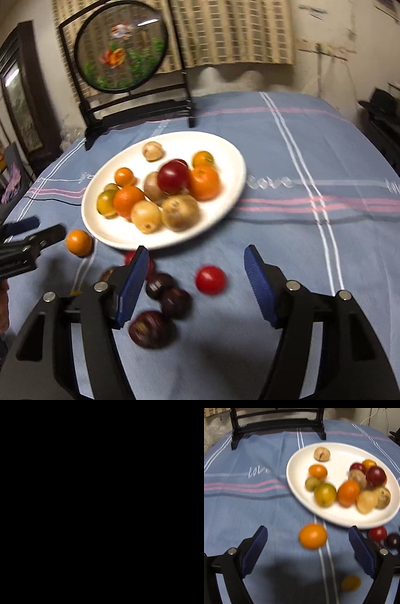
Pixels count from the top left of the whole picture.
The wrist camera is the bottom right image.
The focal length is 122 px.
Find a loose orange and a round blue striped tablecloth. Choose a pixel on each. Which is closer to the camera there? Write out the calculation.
Loose orange: at (313, 536), depth ≈ 14.7 cm
Round blue striped tablecloth: at (228, 507), depth ≈ 19.5 cm
Depths: 14.7 < 19.5
Closer: loose orange
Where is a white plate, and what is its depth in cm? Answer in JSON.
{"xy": [343, 455], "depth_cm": 31.6}
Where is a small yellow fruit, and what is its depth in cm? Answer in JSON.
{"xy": [351, 582], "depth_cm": 11.5}
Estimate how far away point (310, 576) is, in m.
0.137
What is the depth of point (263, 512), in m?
0.199
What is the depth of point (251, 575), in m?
0.128
